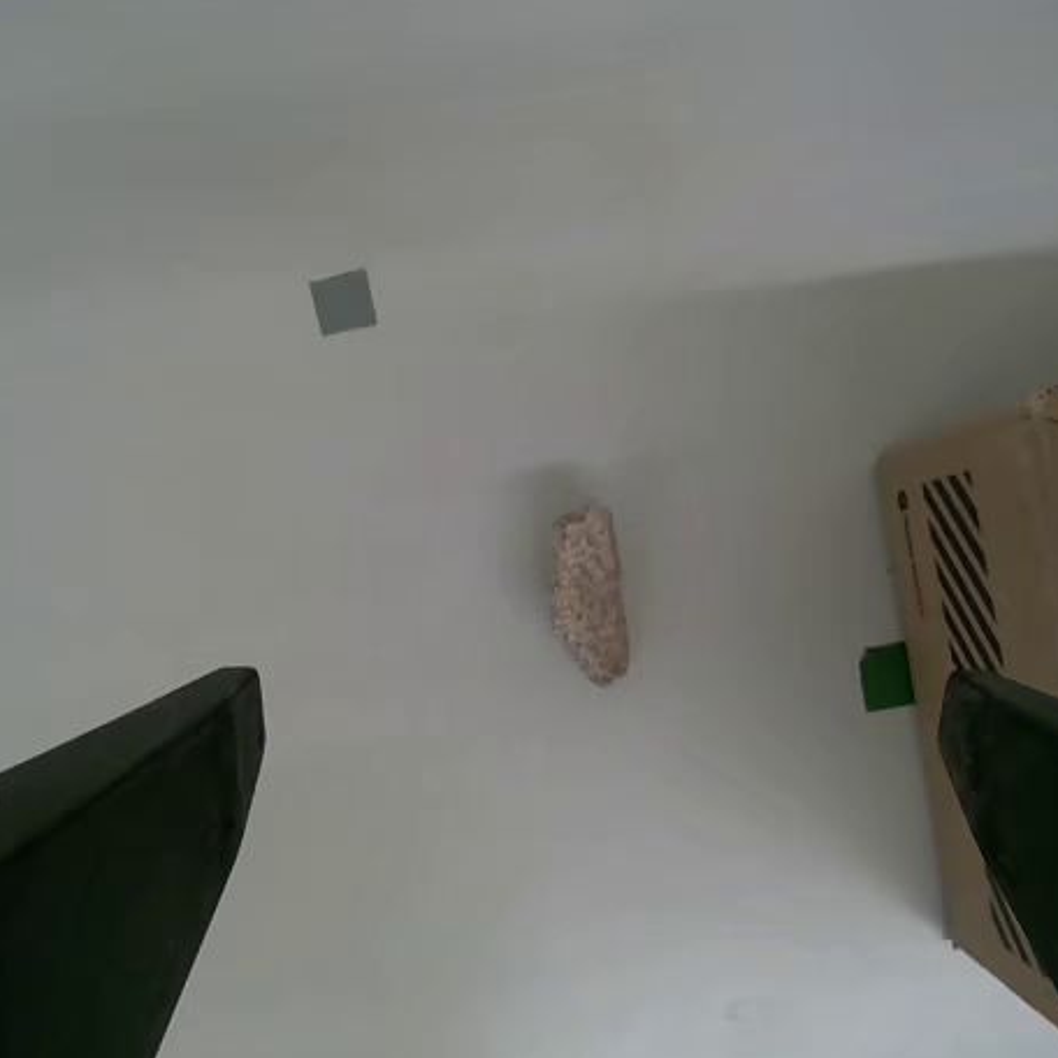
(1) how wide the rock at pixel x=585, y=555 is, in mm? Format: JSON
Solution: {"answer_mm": 26}
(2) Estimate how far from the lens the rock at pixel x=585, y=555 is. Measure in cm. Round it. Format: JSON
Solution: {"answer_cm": 33}
